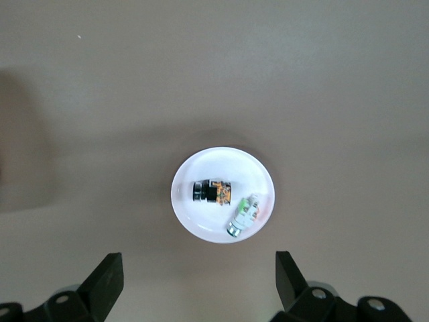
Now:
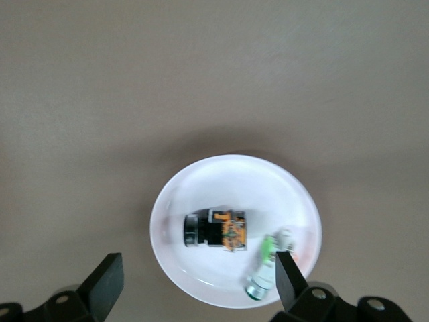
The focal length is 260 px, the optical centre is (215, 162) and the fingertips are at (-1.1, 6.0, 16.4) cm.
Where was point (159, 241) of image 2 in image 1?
[175, 198]
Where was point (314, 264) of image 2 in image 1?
[269, 217]
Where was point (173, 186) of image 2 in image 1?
[187, 164]
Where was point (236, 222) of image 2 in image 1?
[225, 187]
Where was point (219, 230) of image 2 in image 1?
[215, 191]
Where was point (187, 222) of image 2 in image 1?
[195, 186]
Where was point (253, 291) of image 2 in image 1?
[232, 231]
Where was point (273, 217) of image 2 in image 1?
[247, 187]
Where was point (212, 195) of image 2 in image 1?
[211, 171]
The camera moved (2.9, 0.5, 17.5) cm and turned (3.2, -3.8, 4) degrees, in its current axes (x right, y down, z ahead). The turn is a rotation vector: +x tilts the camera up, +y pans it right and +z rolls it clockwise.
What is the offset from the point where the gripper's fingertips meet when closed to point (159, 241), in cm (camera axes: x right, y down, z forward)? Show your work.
In image 1: (175, 198)
Lens distortion: small
Corrected for the turn = (175, 198) rotated by (-3.2, 3.8, -4) degrees = (195, 215)
Parallax in x = 195 - 159 = 36 px
Pixels from centre = 195 - 215 = -20 px
Depth = (focal length * move right - pixels from centre * move ahead) / parallax = (260 * 2.9 - (-20) * 17.5) / 36 = (754 - (-350)) / 36 = 1104 / 36 = 30.7 cm
Right of the camera = (x - centre x) * depth / focal length = (159 - 215) * 30.7 / 260 = -6.6 cm
Down from the camera = (y - centre y) * depth / focal length = (241 - 162) * 30.7 / 260 = 9.3 cm
From the fingertips = (right, down, depth) - fingertips = (-6.6, 9.3, 30.7) - (-1.1, 6.0, 16.4) = (-5.5, 3.3, 14.3) cm
Between the fingers? no
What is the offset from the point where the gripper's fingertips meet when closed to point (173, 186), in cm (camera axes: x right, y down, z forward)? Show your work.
In image 1: (187, 164)
Lens distortion: small
Corrected for the turn = (187, 164) rotated by (-3.2, 3.8, -4) degrees = (205, 180)
Parallax in x = 205 - 173 = 32 px
Pixels from centre = 205 - 215 = -10 px
Depth = (focal length * move right - pixels from centre * move ahead) / parallax = (260 * 2.9 - (-10) * 17.5) / 32 = (754 - (-175)) / 32 = 929 / 32 = 29.0 cm
Right of the camera = (x - centre x) * depth / focal length = (173 - 215) * 29.0 / 260 = -4.7 cm
Down from the camera = (y - centre y) * depth / focal length = (186 - 162) * 29.0 / 260 = 2.7 cm
From the fingertips = (right, down, depth) - fingertips = (-4.7, 2.7, 29.0) - (-1.1, 6.0, 16.4) = (-3.6, -3.3, 12.6) cm
Between the fingers? no
